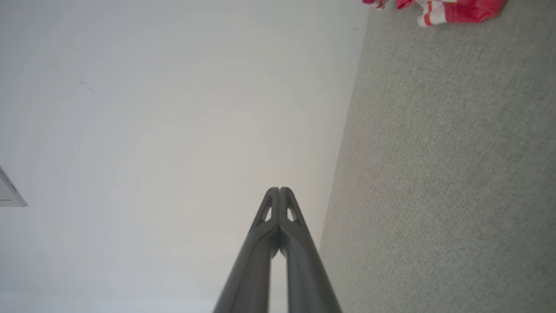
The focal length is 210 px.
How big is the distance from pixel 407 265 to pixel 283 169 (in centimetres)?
51.9

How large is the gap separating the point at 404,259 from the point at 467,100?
0.456 feet

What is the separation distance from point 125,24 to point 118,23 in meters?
0.02

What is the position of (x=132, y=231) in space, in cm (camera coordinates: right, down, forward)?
(-49.6, 20.2, 72.0)

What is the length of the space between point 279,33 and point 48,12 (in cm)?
51.3

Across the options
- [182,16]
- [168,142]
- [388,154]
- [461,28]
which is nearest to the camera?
[461,28]

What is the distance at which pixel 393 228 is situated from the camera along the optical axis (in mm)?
208

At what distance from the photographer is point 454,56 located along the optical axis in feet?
0.47

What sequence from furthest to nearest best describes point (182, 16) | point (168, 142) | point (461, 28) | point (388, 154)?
point (168, 142) > point (182, 16) > point (388, 154) > point (461, 28)

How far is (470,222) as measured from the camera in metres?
0.13

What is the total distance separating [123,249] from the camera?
0.75 meters

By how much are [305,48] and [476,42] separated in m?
0.47

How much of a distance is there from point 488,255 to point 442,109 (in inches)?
3.97

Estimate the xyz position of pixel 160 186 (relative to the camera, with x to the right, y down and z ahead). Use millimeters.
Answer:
(-359, 41, 649)

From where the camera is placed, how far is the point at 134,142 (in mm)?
581

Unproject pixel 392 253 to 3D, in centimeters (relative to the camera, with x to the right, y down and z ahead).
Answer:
(11.3, 8.0, 20.8)

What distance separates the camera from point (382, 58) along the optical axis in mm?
239

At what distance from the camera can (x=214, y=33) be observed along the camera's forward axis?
50.9cm

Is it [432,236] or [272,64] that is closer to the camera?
[432,236]

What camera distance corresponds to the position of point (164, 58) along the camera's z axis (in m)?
0.50

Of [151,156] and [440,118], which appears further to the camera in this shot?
[151,156]

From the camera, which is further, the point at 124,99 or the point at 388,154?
the point at 124,99

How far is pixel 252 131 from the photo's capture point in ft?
2.05
